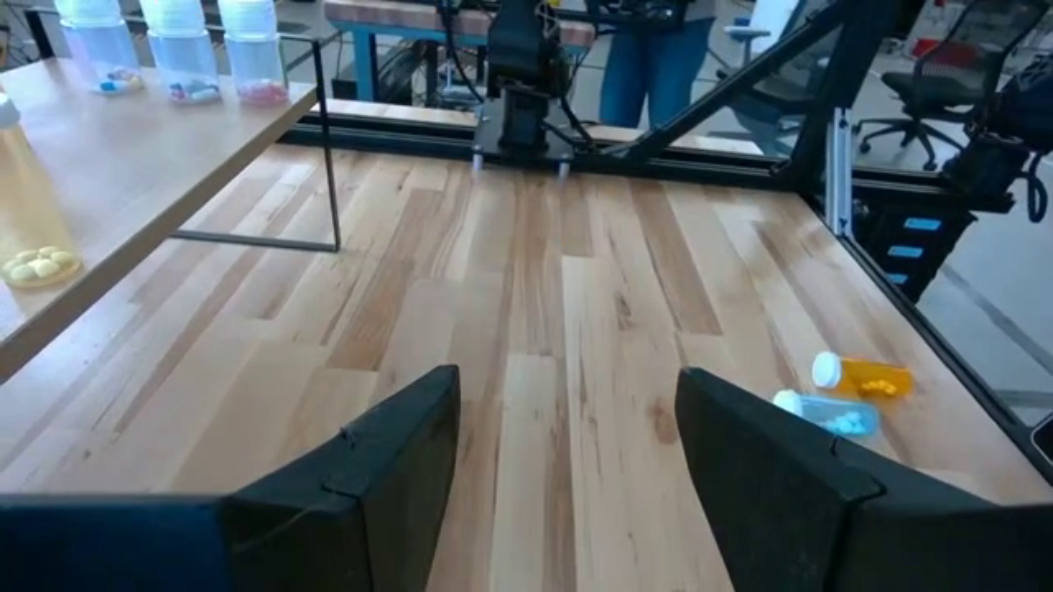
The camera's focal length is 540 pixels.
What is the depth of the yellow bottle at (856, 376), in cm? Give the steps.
Physical size: about 6.9 cm
Edges: (814, 368), (910, 388)
Size in pixels = sqrt((910 - 814)^2 + (388 - 368)^2) = 98 px
Distance from the camera = focal length * physical size / size in pixels = 540 * 6.9 / 98 = 38.0 cm
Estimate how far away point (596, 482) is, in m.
0.31
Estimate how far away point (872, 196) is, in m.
0.67
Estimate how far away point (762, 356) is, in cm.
41.7
